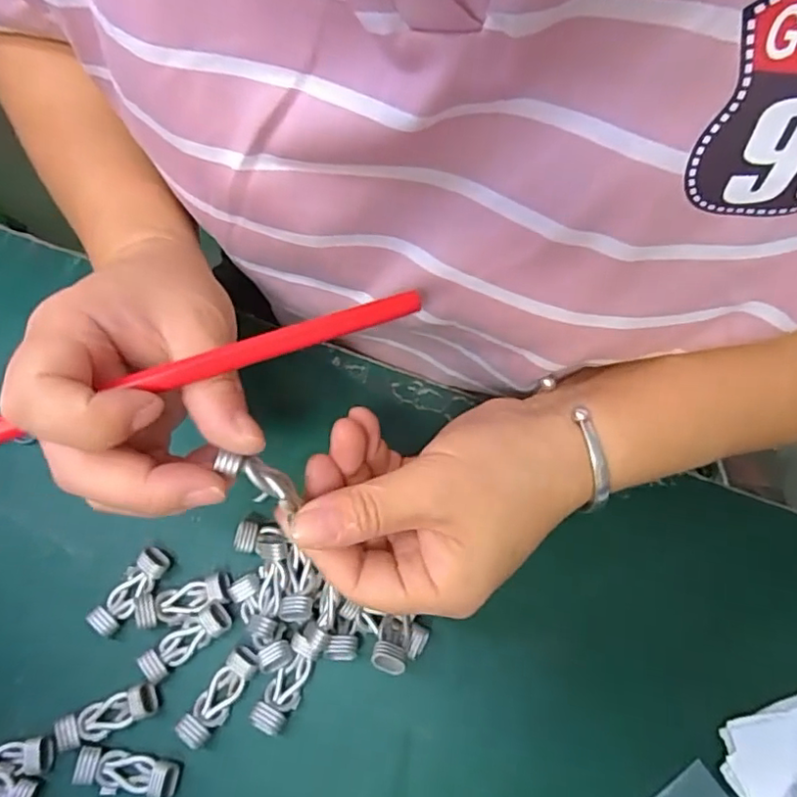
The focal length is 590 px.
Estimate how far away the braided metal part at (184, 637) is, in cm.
27.6
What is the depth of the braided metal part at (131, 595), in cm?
28.7
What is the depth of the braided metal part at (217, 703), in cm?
27.1
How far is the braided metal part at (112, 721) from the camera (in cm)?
26.8
